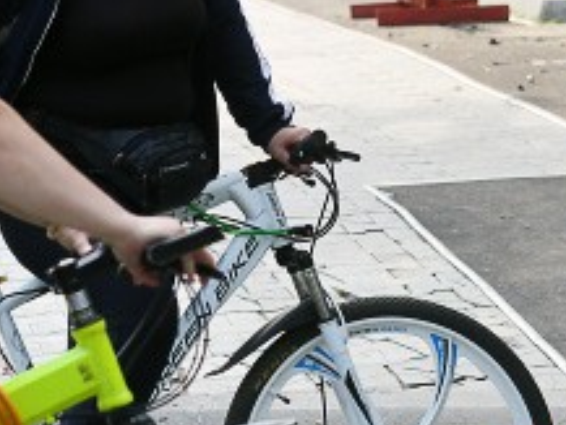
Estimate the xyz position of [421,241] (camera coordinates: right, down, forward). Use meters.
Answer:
(0.55, 0.11, 10.22)

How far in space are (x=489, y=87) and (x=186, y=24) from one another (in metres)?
8.91

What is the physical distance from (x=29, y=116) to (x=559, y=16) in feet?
39.0

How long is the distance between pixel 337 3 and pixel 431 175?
792 cm

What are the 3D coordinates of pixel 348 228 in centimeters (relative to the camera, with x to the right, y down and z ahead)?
(27, 6, 1050)

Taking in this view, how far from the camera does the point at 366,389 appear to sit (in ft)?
18.1

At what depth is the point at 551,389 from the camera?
8032 mm

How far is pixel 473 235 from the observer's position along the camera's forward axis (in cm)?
1031

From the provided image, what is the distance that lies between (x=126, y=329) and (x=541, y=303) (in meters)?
3.90

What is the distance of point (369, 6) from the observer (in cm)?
1790

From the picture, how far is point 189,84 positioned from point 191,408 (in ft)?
7.62

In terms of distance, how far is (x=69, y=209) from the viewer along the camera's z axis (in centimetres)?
393

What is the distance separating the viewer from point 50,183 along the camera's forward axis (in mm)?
3941

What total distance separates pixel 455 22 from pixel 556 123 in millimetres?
4562

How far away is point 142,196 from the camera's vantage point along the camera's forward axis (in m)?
5.56

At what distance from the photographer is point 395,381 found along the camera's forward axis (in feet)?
19.6

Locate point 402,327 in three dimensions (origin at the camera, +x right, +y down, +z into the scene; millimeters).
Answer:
(262, 251, 5642)

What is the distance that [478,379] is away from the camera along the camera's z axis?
5.65m
